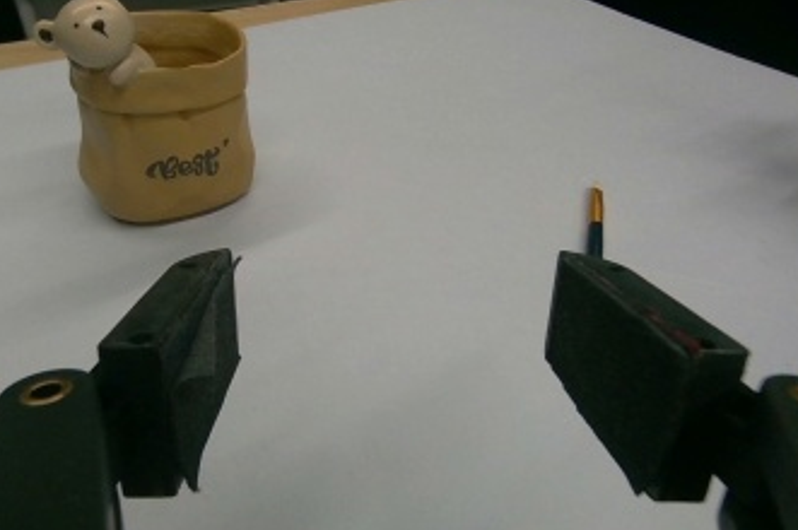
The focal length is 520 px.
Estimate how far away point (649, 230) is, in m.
0.286
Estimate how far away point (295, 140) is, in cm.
32.0
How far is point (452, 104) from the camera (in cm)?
37.3
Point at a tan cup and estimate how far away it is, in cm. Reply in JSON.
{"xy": [167, 143], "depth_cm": 22.8}
